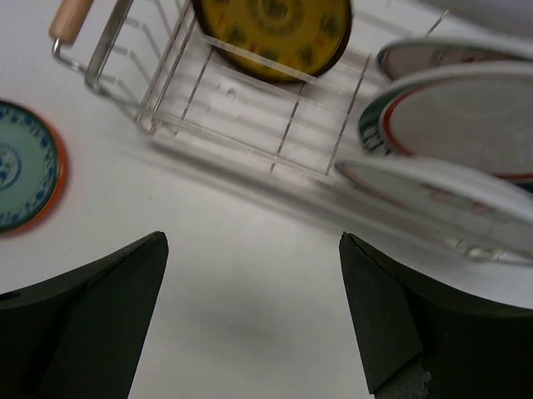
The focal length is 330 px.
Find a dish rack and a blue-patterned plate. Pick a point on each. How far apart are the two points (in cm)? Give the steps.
Dish rack: at (280, 136), depth: about 37.8 cm
Blue-patterned plate: at (32, 155), depth: about 36.1 cm
Difference across the image: about 27.9 cm
Depth difference = 37.8 - 36.1 = 1.7 cm
Straight-line distance = sqrt(difference across the image^2 + depth difference^2) = sqrt(27.9^2 + 1.7^2) = 28.0 cm
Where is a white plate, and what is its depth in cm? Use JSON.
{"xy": [404, 57], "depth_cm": 26.2}
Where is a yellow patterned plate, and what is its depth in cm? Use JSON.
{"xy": [302, 35], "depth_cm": 31.1}
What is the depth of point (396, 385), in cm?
8.7
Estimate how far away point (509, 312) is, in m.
0.062
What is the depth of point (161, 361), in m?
0.363
